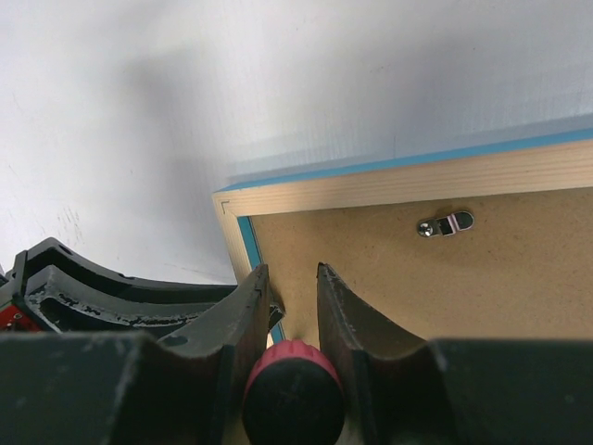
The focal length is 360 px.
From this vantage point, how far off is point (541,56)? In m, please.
0.115 meters
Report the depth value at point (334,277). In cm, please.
12.4 centimeters
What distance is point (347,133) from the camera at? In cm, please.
16.0 centimeters
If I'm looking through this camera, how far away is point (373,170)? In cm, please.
14.2 centimeters
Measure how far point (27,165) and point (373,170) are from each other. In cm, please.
36.7 centimeters
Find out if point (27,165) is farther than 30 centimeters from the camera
yes
